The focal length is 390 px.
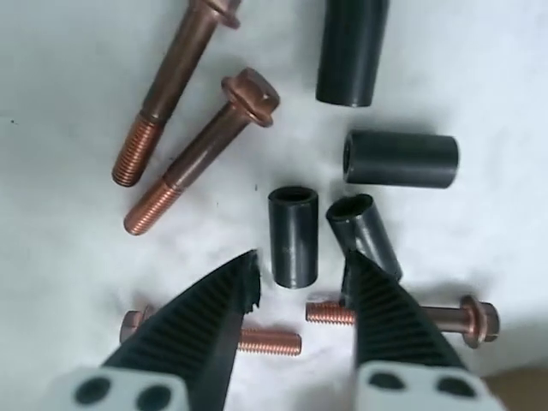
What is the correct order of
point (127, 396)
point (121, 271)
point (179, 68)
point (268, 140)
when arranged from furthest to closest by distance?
point (121, 271), point (268, 140), point (179, 68), point (127, 396)

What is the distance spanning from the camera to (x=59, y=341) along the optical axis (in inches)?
6.84

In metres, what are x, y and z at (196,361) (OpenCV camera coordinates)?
(-0.019, 0.035, 0.087)

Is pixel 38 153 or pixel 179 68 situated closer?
pixel 179 68

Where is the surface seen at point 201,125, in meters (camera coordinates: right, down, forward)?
(-0.027, -0.028, 0.132)

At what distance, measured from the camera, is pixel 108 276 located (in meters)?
0.159

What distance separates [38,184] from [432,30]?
0.479 ft

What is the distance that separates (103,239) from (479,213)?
0.476 feet

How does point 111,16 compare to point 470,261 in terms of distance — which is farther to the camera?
point 470,261

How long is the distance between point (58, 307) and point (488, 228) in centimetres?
17.9

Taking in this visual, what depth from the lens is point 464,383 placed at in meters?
0.074

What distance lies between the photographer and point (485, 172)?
0.141 metres

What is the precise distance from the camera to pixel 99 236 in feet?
0.496

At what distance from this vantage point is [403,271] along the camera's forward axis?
157mm

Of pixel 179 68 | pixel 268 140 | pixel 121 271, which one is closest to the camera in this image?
pixel 179 68

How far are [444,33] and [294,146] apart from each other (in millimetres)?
59

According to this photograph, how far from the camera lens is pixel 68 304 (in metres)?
0.165

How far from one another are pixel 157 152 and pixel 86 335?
0.308 ft

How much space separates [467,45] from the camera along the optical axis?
124 millimetres

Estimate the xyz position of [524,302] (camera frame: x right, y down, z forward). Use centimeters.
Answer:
(10.3, 4.1, 16.5)

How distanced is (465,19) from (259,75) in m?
0.067

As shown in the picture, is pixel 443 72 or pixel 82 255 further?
pixel 82 255

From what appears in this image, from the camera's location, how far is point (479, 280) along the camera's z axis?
160 millimetres
